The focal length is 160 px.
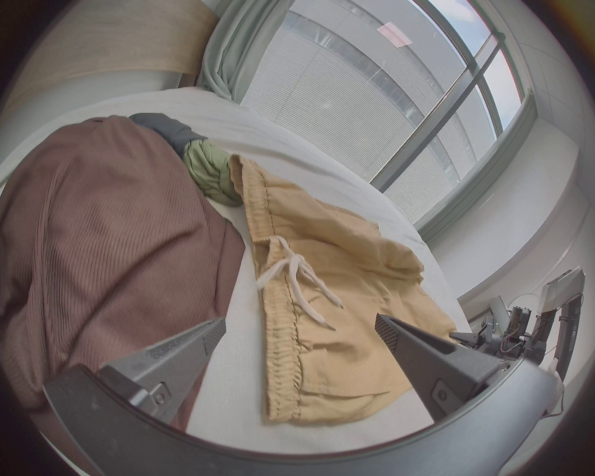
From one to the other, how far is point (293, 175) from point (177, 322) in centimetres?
38.6

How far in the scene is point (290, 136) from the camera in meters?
0.74

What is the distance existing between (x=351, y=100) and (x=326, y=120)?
0.786ft

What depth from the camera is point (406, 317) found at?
267 millimetres

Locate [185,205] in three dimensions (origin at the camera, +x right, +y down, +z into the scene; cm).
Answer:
(-11.1, -3.2, 13.8)

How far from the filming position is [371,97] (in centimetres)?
87.0

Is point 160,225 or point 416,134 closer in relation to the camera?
point 160,225

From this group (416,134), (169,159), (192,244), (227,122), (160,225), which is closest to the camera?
(160,225)

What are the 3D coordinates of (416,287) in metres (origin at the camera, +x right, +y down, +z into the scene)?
(0.340, 0.140, 0.382)

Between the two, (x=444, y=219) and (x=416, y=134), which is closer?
(x=416, y=134)

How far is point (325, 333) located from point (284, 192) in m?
0.17

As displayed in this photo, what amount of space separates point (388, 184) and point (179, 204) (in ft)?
5.00

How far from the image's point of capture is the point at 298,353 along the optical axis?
4.99 inches

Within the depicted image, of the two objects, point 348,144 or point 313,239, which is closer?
point 313,239

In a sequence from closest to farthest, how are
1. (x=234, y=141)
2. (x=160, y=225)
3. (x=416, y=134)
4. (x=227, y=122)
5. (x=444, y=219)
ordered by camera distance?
(x=160, y=225) < (x=234, y=141) < (x=227, y=122) < (x=416, y=134) < (x=444, y=219)

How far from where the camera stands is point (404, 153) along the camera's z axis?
111.1 centimetres

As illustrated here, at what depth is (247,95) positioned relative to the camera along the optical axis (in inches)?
32.91

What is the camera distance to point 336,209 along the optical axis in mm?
403

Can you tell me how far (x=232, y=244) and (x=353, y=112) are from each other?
1311mm

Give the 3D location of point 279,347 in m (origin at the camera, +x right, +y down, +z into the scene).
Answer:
(-0.016, 0.096, 0.125)

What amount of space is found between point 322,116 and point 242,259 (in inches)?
48.55

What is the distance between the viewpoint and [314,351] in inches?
5.30

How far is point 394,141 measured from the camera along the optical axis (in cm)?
110.8
